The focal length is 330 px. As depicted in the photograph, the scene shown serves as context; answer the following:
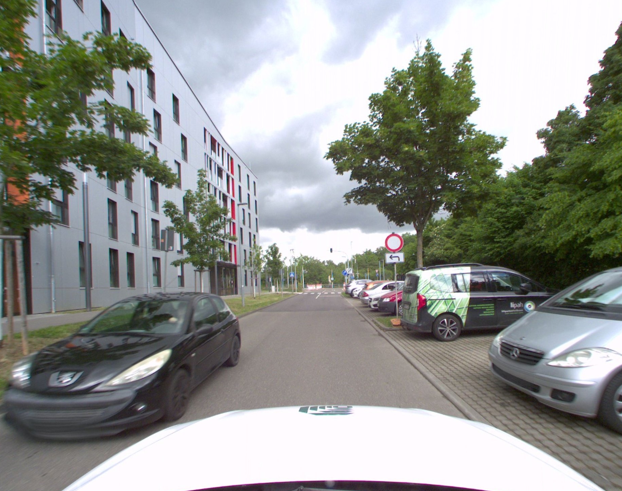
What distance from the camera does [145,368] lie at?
363 cm

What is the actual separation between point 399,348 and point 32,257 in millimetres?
14378

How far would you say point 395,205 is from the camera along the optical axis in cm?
1362

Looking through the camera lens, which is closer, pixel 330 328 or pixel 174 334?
pixel 174 334

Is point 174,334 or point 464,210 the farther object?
point 464,210

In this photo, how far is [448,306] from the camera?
7.69m

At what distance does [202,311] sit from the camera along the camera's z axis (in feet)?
16.5

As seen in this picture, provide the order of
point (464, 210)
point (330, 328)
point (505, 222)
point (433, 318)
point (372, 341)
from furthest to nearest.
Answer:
point (505, 222)
point (464, 210)
point (330, 328)
point (372, 341)
point (433, 318)

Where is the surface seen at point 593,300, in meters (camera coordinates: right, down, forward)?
(3.40, 0.66, 3.79)

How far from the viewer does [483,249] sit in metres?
20.1

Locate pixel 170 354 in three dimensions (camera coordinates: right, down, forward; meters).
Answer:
(-1.68, 1.30, 3.87)

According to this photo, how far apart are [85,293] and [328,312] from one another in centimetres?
1099

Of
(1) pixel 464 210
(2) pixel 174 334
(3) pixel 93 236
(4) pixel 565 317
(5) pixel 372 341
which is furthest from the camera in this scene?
(3) pixel 93 236

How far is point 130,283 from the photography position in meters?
21.6

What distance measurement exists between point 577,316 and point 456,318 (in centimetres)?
441

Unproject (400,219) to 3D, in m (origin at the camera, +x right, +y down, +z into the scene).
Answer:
(3.50, -0.95, 12.93)

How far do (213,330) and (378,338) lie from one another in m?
5.22

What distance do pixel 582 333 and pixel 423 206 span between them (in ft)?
29.6

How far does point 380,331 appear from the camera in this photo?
9.76 m

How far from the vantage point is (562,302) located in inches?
170

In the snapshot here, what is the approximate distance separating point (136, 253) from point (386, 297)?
17.4 m

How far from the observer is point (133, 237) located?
22.7 metres
